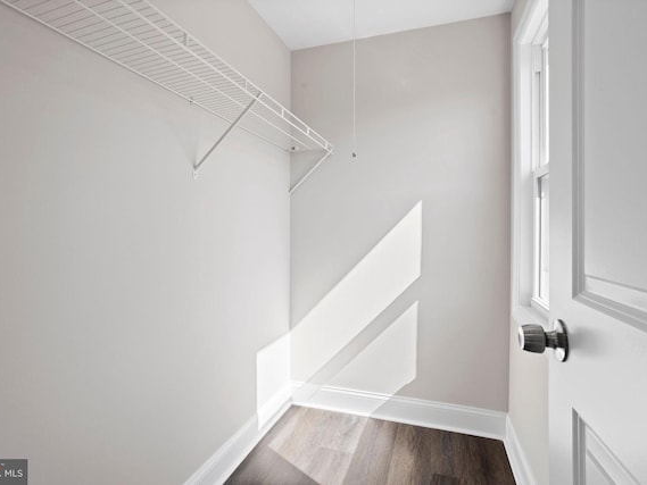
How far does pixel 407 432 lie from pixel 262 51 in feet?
7.45

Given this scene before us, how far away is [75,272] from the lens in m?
1.01

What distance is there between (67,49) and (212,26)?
757 mm

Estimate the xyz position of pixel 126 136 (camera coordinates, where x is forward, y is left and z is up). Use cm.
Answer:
(117, 64, 34)

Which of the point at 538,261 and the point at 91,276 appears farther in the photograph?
the point at 538,261

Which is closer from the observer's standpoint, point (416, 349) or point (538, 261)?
point (538, 261)

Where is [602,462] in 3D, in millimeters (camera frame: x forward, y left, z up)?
(527, -390, -309)

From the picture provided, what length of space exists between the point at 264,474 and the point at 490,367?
1.31 metres

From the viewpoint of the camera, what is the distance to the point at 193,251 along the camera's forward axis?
150 centimetres

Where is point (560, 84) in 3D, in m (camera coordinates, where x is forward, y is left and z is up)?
(0.68, -0.43, 0.29)

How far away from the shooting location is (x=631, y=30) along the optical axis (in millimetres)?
469

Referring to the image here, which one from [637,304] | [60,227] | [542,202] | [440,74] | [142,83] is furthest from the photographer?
[440,74]

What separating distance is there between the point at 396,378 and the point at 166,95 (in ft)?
6.24

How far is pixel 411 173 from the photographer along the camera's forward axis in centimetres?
217

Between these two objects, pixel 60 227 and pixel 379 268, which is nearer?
pixel 60 227

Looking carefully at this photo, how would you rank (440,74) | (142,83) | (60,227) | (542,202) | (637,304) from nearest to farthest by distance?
(637,304), (60,227), (142,83), (542,202), (440,74)

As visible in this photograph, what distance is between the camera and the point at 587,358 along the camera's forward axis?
572 mm

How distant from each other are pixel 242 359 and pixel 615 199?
5.63ft

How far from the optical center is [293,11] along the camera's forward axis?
77.9 inches

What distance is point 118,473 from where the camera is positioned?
115cm

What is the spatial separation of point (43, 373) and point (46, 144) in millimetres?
589

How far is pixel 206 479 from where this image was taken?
1563 millimetres

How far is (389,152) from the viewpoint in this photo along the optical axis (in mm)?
2198
